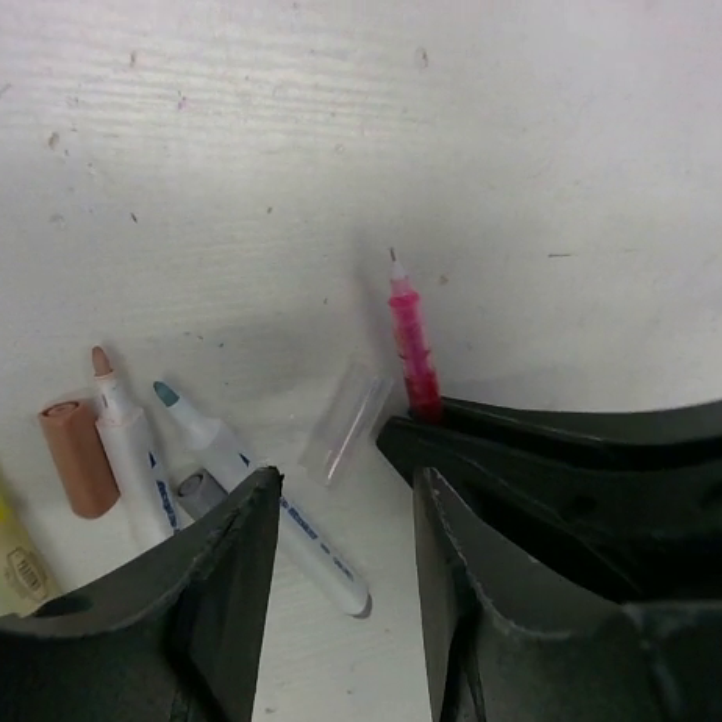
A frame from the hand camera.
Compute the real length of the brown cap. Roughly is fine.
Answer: around 33 millimeters
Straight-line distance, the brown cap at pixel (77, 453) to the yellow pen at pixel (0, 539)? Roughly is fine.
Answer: around 29 millimeters
